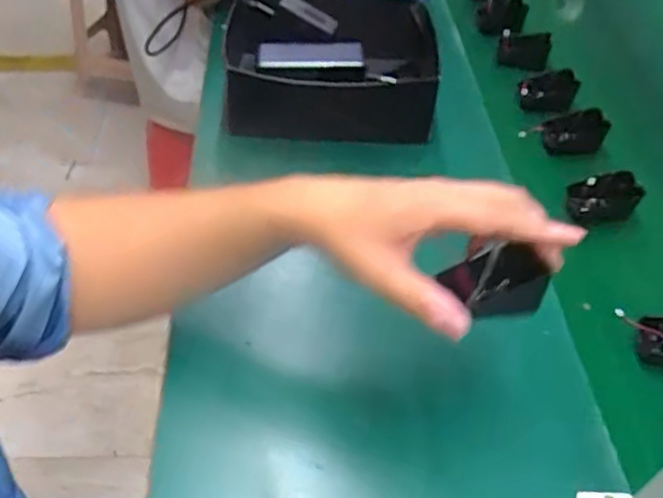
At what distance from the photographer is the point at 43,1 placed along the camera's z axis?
157.1cm

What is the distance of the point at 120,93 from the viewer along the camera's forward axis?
5.133ft

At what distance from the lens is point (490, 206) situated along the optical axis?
1.268 ft

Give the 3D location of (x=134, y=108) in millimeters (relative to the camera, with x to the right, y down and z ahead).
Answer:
(-484, -344, 1557)

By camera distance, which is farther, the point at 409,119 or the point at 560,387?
the point at 409,119

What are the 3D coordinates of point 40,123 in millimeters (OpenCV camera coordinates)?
(-750, -322, 1624)

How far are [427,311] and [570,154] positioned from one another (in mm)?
419

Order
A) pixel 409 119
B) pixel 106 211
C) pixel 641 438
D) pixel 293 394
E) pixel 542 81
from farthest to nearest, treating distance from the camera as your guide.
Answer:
pixel 542 81 > pixel 409 119 > pixel 641 438 > pixel 293 394 > pixel 106 211

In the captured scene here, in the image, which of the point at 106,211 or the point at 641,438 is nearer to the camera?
the point at 106,211

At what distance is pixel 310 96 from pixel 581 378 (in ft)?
1.236

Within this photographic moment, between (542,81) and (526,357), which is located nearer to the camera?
(526,357)

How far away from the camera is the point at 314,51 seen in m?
0.696

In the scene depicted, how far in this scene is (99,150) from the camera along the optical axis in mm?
1619

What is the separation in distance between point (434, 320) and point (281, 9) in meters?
0.444

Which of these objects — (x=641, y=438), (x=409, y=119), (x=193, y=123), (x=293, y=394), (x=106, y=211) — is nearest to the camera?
(x=106, y=211)

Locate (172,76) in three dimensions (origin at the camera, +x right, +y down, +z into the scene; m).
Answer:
(-0.236, -0.255, 0.945)

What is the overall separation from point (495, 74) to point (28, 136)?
1.288 meters

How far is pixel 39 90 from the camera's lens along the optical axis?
5.269 feet

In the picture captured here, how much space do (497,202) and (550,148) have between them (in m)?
0.380

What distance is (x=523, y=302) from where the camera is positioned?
16.26 inches

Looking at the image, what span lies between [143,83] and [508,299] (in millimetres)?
766

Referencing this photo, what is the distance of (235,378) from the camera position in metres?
0.524

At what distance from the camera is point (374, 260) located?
395 millimetres
